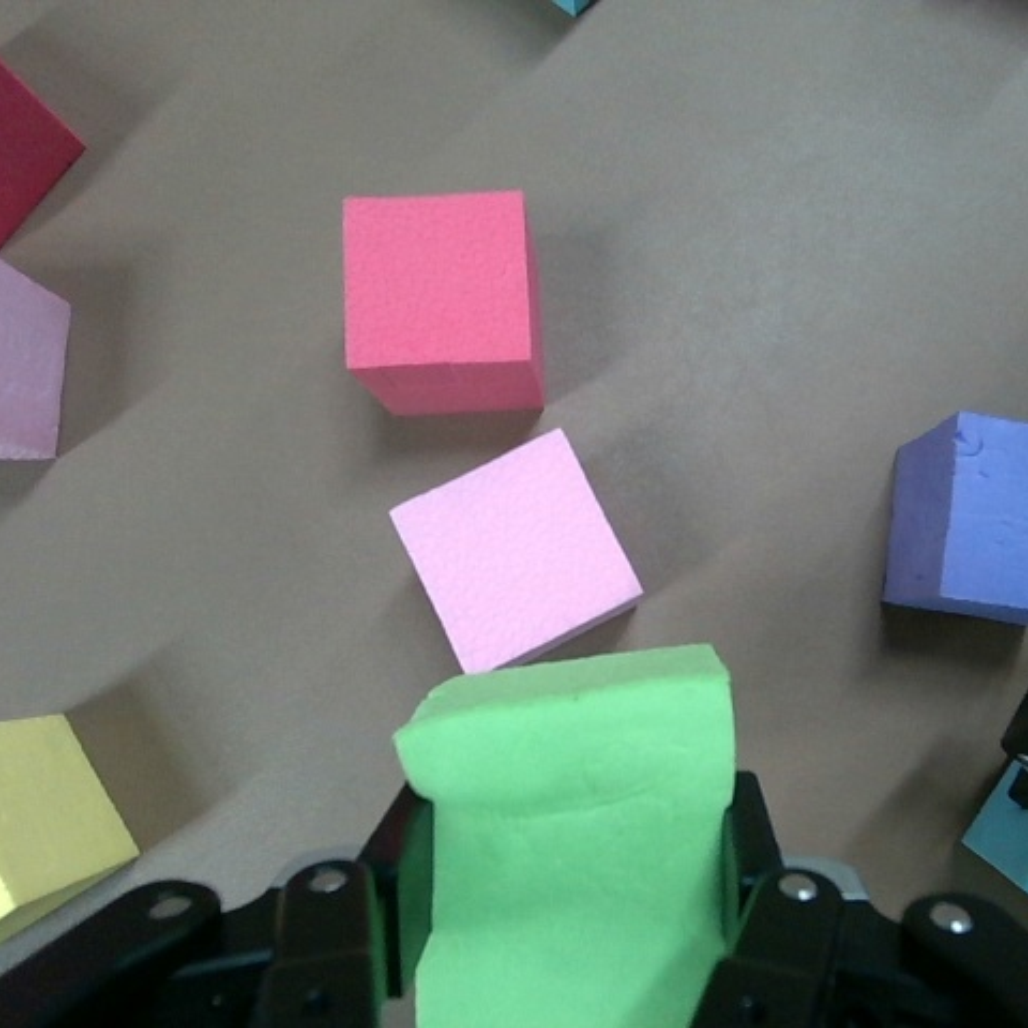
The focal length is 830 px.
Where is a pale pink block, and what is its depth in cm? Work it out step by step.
Location: (517, 557)
Opposite edges: (475, 470), (559, 642)
Size in the image = sqrt((559 - 475)**2 + (642 - 470)**2) = 191 px
Real size ~ 6.0 cm
Depth = focal length * real size / size in the image = 830 * 6.0 / 191 = 26.1 cm
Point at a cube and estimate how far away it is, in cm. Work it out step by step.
Location: (442, 279)
Opposite edges: (438, 197), (446, 411)
Size in the image = sqrt((446 - 438)**2 + (411 - 197)**2) = 214 px
Real size ~ 7.6 cm
Depth = focal length * real size / size in the image = 830 * 7.6 / 214 = 29.5 cm
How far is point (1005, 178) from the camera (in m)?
0.349
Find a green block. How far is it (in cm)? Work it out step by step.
Location: (575, 780)
Opposite edges: (435, 855), (719, 833)
Size in the image = sqrt((719 - 435)**2 + (855 - 833)**2) = 285 px
Real size ~ 4.7 cm
Depth = focal length * real size / size in the image = 830 * 4.7 / 285 = 13.7 cm
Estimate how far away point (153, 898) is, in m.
0.107
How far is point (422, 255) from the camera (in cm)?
27.4
